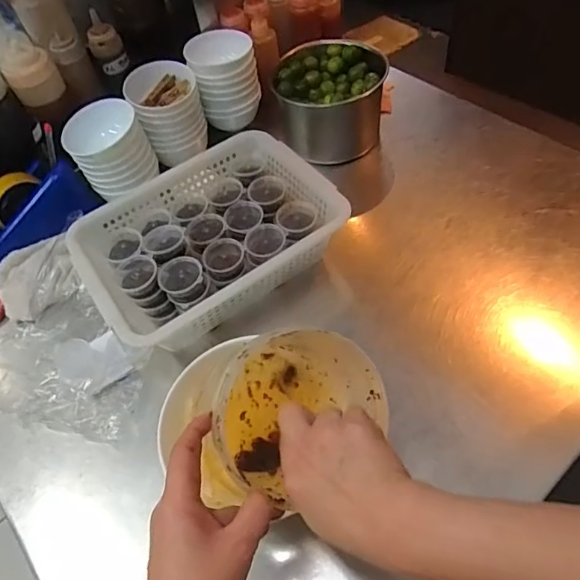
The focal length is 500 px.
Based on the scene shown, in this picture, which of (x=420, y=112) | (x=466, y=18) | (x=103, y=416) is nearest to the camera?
(x=103, y=416)

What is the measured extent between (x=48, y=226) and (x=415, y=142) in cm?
57.8

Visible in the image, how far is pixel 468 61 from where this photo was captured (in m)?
2.19

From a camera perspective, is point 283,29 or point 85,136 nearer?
point 85,136

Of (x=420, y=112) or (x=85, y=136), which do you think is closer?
(x=85, y=136)

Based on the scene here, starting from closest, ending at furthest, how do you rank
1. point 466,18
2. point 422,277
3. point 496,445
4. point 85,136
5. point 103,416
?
1. point 496,445
2. point 103,416
3. point 422,277
4. point 85,136
5. point 466,18

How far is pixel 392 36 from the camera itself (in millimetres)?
2438

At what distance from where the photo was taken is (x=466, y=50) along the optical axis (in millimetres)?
2170

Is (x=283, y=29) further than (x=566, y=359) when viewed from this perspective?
Yes

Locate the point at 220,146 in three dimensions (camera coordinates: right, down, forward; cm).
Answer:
(-9.8, -20.4, 70.9)

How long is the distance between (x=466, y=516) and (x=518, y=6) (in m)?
2.15

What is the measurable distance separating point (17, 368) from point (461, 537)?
55.4 centimetres

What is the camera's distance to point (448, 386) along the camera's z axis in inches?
22.20

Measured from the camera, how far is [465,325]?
59.9cm

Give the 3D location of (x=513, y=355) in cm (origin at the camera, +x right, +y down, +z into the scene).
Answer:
(25.5, 7.5, 56.7)

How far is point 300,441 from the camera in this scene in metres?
0.35

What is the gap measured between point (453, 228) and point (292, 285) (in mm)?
238

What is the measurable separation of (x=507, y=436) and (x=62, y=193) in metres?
0.67

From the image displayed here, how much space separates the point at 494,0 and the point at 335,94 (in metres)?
1.62

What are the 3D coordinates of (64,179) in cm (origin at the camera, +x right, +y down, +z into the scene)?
(-32.9, -16.2, 72.7)

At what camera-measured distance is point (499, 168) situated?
741 millimetres

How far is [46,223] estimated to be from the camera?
728 millimetres

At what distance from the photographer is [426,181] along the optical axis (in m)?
0.75
